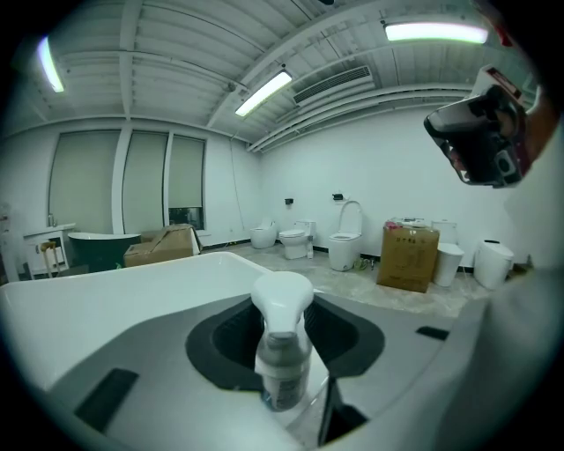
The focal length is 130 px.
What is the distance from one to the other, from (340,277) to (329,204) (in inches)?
55.45

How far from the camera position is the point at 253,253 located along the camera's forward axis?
8.727ft

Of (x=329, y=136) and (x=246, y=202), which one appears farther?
(x=246, y=202)

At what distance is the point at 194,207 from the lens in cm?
257.4

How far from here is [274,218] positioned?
3454mm

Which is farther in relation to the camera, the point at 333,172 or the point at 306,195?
the point at 306,195

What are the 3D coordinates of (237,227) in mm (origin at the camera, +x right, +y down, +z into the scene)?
(-1154, 60, 3260)

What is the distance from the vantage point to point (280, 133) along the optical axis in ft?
8.421

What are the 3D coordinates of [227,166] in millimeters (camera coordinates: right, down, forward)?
(-1358, -1460, 2971)

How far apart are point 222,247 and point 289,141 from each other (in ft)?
9.897

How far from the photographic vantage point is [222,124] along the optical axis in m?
2.487

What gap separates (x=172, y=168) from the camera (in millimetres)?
2133

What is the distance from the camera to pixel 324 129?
7.659 ft

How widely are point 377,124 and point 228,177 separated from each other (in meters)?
3.308

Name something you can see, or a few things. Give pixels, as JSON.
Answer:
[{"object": "spray bottle", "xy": [282, 358]}]

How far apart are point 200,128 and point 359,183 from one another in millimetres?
3444

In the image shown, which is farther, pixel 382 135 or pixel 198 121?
pixel 198 121

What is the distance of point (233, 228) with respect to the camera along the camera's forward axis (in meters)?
3.184
